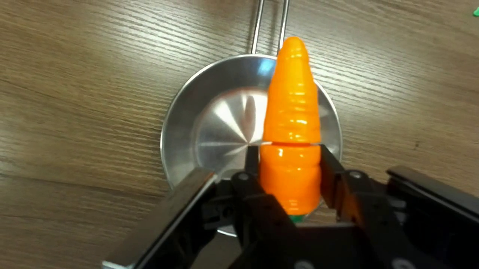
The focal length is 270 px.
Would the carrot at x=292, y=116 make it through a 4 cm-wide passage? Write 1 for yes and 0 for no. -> 1
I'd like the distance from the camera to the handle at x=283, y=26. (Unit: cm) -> About 23.6 cm
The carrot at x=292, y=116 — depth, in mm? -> About 143 mm
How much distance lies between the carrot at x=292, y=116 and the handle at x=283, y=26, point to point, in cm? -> About 12.6 cm
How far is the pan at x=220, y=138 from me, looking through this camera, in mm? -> About 232 mm
